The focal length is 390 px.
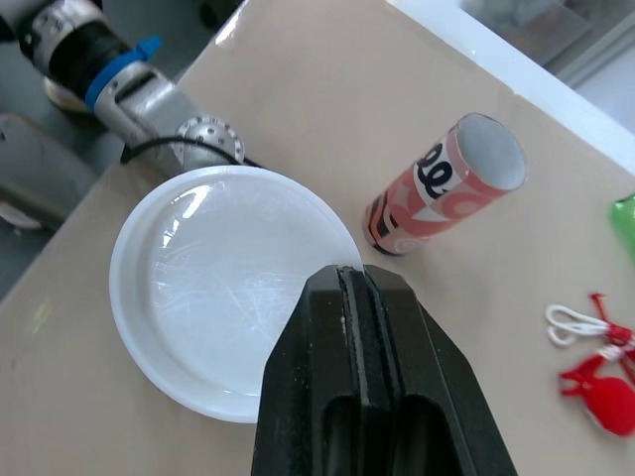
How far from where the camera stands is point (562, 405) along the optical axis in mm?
396

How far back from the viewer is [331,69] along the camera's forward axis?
0.460m

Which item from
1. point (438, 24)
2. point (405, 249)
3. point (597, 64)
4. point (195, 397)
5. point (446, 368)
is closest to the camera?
point (446, 368)

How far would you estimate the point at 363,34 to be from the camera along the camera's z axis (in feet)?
1.673

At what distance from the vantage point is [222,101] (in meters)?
0.384

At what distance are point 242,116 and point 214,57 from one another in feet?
0.255

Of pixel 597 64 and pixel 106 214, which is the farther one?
pixel 597 64

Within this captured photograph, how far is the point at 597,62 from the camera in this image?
105.5 centimetres

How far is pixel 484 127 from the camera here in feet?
0.918

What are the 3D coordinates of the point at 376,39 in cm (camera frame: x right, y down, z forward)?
(7.6, -27.2, 51.6)

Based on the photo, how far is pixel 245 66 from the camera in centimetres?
41.2

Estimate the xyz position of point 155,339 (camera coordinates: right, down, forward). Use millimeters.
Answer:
(-47, 28, 109)

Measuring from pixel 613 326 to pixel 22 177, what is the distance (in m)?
0.735

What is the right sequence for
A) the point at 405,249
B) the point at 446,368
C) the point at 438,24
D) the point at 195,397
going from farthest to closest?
the point at 438,24 → the point at 405,249 → the point at 195,397 → the point at 446,368

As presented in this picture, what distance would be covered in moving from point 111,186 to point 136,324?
0.247 meters

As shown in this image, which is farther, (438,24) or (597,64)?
(597,64)

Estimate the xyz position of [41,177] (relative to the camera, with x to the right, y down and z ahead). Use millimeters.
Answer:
(-356, -82, 485)

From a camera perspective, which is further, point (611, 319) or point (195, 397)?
point (611, 319)

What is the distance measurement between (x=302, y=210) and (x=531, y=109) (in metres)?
0.624

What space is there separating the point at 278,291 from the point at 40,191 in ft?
1.694

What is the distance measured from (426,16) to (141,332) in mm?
643

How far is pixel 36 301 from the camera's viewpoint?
262 millimetres

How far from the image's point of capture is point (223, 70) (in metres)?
0.399
